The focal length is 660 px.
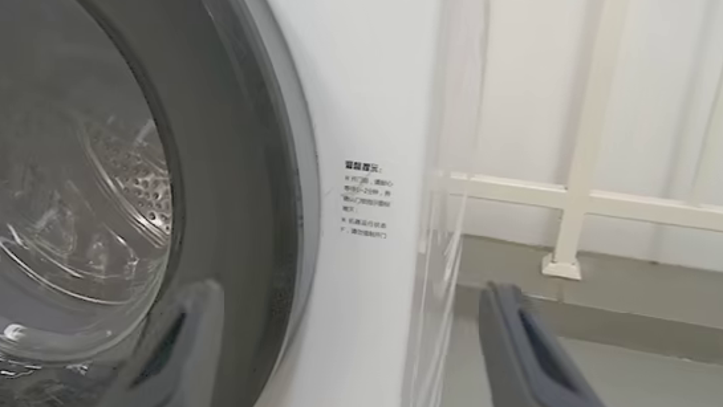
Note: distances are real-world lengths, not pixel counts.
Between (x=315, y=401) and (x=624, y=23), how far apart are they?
3.655 feet

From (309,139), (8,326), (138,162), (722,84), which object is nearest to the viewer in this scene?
(309,139)

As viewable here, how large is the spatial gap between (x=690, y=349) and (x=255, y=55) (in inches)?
44.66

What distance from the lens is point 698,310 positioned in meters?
1.230

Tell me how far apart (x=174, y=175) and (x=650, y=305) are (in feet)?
3.570

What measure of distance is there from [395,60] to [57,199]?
300 millimetres

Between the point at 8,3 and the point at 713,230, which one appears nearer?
the point at 8,3

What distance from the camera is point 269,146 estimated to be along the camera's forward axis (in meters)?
0.343

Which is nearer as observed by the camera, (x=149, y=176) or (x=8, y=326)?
(x=149, y=176)

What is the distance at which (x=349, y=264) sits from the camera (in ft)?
1.346

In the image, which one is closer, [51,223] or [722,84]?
[51,223]

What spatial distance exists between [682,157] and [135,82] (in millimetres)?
1204

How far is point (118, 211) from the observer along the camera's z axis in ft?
1.577

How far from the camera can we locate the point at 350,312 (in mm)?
420

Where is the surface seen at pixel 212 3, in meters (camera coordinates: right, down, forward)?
(-0.076, -0.100, 0.331)

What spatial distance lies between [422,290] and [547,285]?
2.950ft

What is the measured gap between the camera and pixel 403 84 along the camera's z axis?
371 millimetres

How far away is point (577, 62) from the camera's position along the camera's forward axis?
1325 millimetres

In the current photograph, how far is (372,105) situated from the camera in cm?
37.8

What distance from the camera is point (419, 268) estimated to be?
41.9 cm

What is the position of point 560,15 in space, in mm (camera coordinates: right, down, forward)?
(383, -364, 1313)

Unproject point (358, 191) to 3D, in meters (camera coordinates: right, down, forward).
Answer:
(-0.003, -0.007, 0.395)

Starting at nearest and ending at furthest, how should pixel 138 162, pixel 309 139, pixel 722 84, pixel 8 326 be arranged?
1. pixel 309 139
2. pixel 138 162
3. pixel 8 326
4. pixel 722 84
